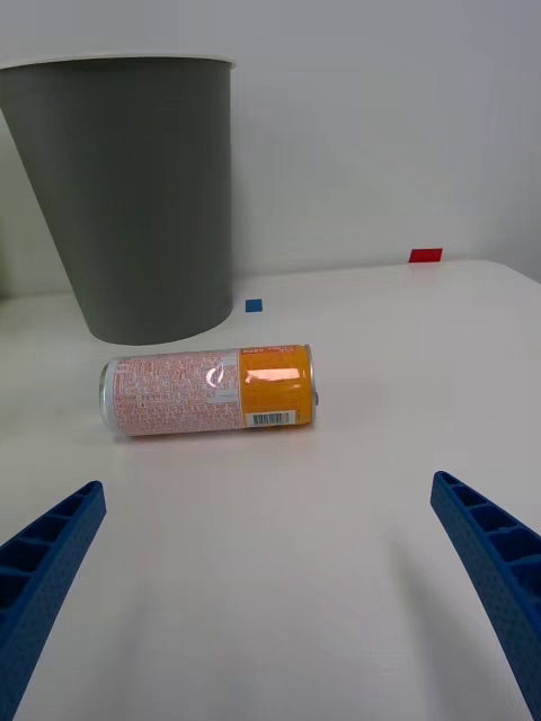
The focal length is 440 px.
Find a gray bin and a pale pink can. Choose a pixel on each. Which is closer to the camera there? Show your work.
Gray bin: pixel (134, 196), depth ≈ 34.9 cm
Pale pink can: pixel (210, 390), depth ≈ 27.0 cm
Compare the depths: 27.0 < 34.9
Closer to the camera: pale pink can
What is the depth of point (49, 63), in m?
0.292
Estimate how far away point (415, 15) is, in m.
0.453
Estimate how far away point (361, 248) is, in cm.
57.6
